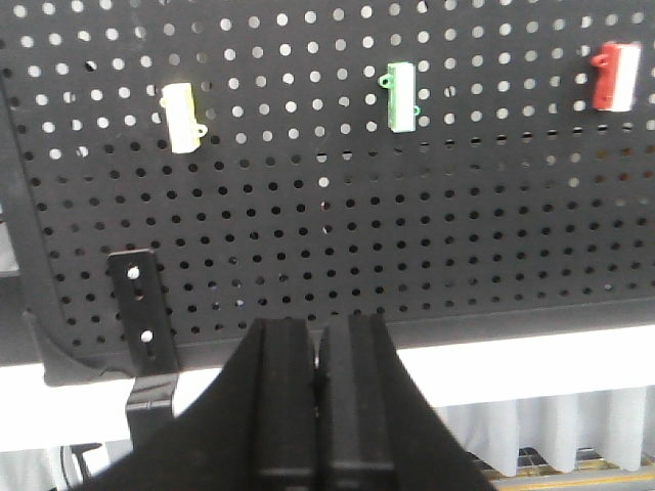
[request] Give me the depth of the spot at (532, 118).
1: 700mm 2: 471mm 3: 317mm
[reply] 3: 317mm
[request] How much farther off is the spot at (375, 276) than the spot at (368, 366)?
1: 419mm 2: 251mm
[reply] 2: 251mm
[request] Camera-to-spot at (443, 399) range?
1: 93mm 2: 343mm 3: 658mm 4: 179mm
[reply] 2: 343mm
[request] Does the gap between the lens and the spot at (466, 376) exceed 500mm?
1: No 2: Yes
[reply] 1: No
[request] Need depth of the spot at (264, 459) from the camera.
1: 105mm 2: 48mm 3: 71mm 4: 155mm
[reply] 3: 71mm
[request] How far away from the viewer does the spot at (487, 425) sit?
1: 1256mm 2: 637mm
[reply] 1: 1256mm
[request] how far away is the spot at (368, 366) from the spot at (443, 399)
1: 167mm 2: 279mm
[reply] 2: 279mm
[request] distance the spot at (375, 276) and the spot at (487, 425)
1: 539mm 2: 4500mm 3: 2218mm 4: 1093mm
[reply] 4: 1093mm
